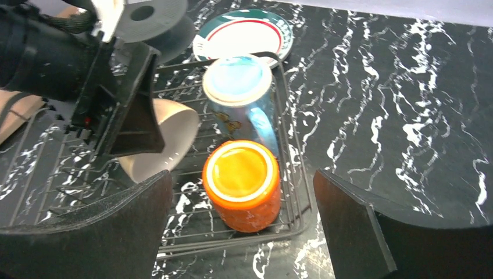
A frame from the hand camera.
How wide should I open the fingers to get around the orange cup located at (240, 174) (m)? 0.078 metres
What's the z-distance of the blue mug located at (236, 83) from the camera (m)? 0.292 metres
